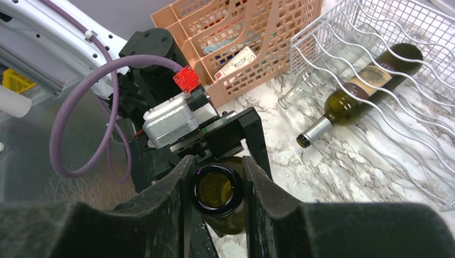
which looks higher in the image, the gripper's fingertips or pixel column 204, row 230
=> the gripper's fingertips
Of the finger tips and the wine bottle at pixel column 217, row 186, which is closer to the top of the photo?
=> the finger tips
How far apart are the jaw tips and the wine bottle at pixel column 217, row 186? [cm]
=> 2.0 centimetres
